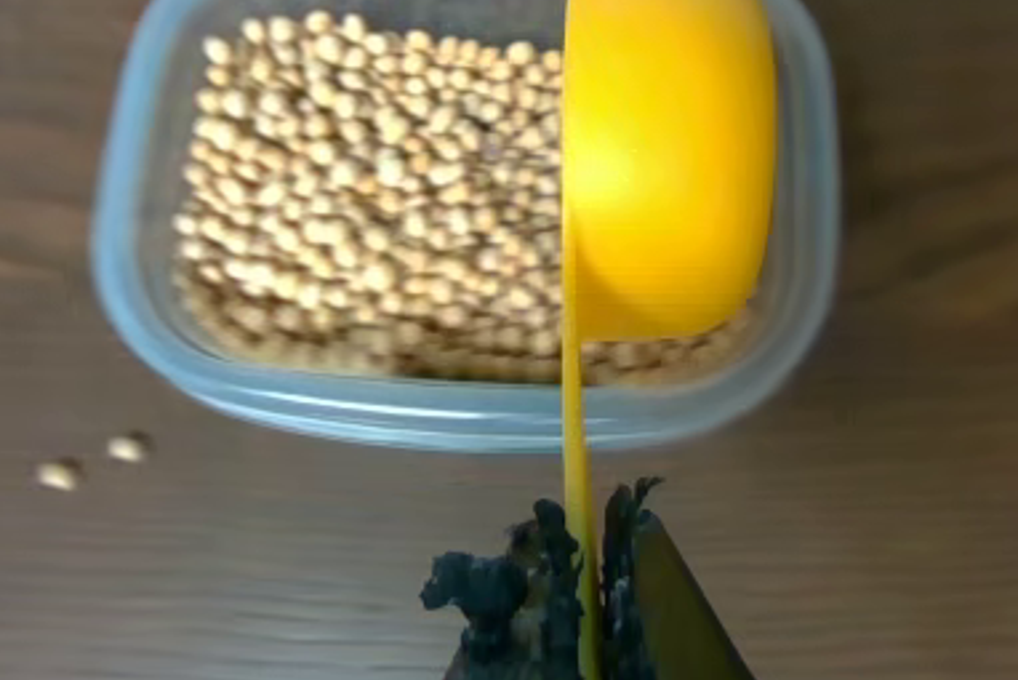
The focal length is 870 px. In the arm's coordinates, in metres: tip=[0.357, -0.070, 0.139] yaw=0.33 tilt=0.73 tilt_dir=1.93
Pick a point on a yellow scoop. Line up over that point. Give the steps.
Yellow scoop: at (667, 33)
Going straight down, the gripper lands at: (586, 570)
Gap right in the picture ≈ 0.013 m
Gap up in the picture ≈ 0.069 m
Picture right, in the arm's axes = (cos(yaw), sin(yaw)) = (cos(0.33), sin(0.33)) = (0.946, 0.324)
Picture up, in the arm's axes = (-sin(yaw), cos(yaw)) = (-0.324, 0.946)
Move = gap right * picture right + gap up * picture up = 0.013 * (0.946, 0.324) + 0.069 * (-0.324, 0.946) = (-0.010, 0.069) m
Goal = tip + move = (0.357, -0.070) + (-0.010, 0.069) = (0.347, -0.001) m
Length of the move = sqrt((-0.010)^2 + 0.069^2) = 0.070 m
Lined up to begin with (within 0.02 m)? 0.070 >= 0.02, so no
